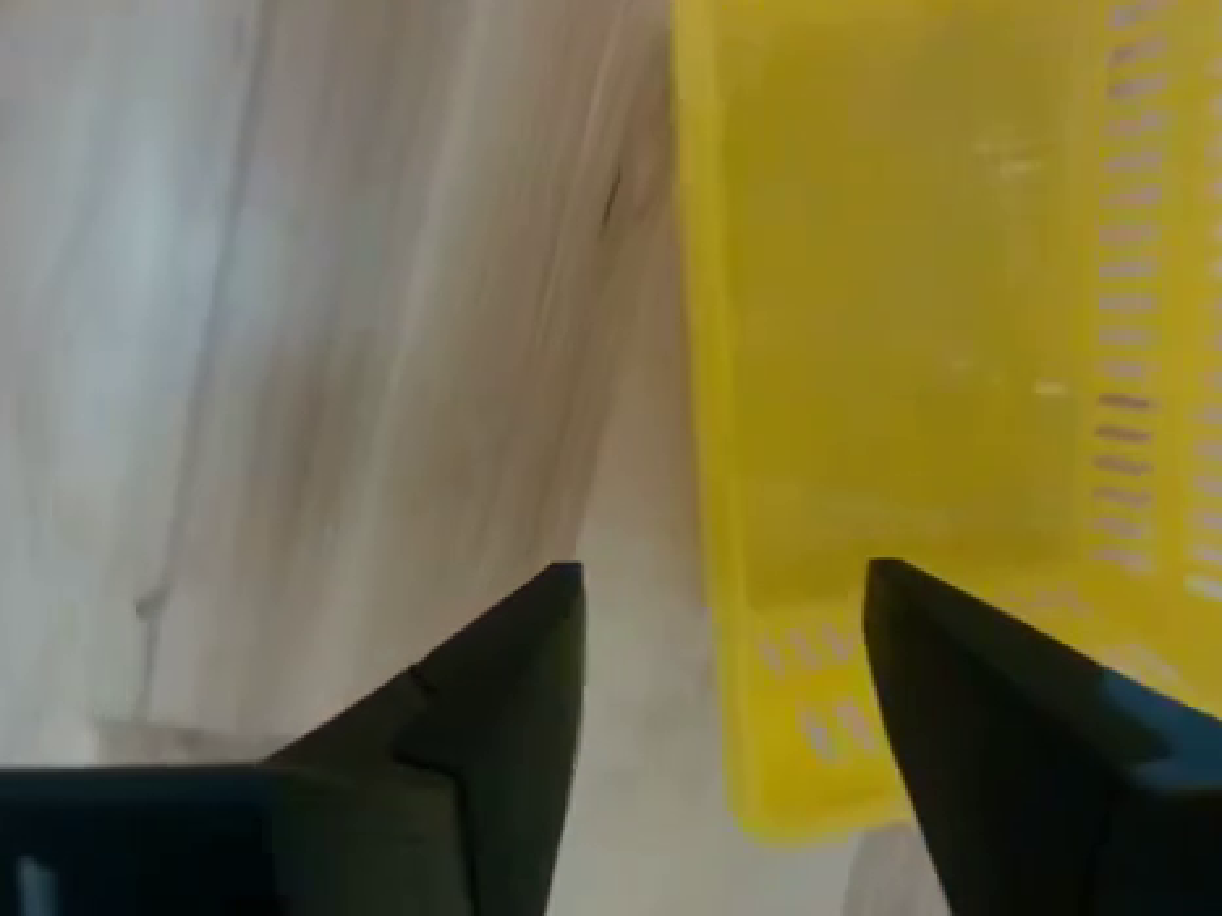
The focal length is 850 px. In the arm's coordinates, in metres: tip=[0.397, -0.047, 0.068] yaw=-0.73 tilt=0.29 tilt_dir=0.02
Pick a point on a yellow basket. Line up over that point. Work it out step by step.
Yellow basket: at (1032, 171)
Spot straight below the gripper: (622, 494)
Offset right in the picture: about 0.089 m
Offset up in the picture: about 0.068 m
Picture right, in the arm's axes = (cos(yaw), sin(yaw)) = (cos(-0.73), sin(-0.73)) = (0.745, -0.667)
Picture up, in the arm's axes = (-sin(yaw), cos(yaw)) = (0.667, 0.745)
Move = offset right * picture right + offset up * picture up = 0.089 * (0.745, -0.667) + 0.068 * (0.667, 0.745) = (0.112, -0.009) m
Target = tip + move = (0.397, -0.047) + (0.112, -0.009) = (0.509, -0.056) m
Length of the move = sqrt(0.112^2 + (-0.009)^2) = 0.112 m
Lined up to begin with (within 0.02 m)? 0.112 >= 0.02, so no
